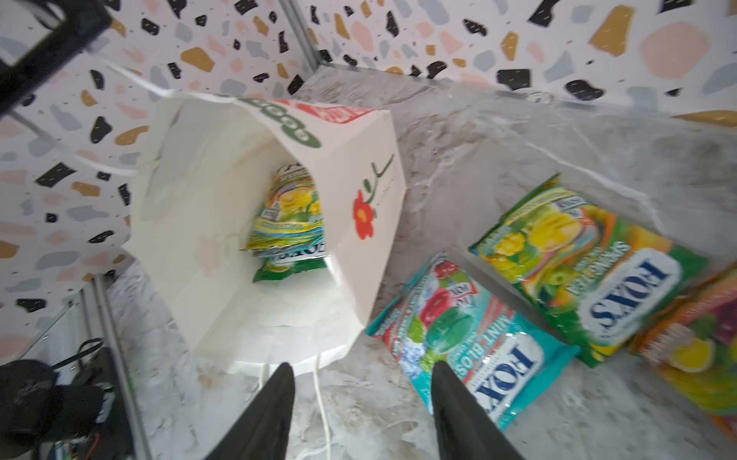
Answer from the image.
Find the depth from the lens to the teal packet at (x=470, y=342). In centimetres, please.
25.1 centimetres
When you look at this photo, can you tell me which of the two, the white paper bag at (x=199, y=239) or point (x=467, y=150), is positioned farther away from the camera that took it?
Point (x=467, y=150)
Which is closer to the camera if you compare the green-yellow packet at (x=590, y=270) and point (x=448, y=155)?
The green-yellow packet at (x=590, y=270)
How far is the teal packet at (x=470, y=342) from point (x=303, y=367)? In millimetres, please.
159 millimetres
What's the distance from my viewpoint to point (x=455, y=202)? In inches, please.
14.3 inches
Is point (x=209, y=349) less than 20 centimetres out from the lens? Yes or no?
No
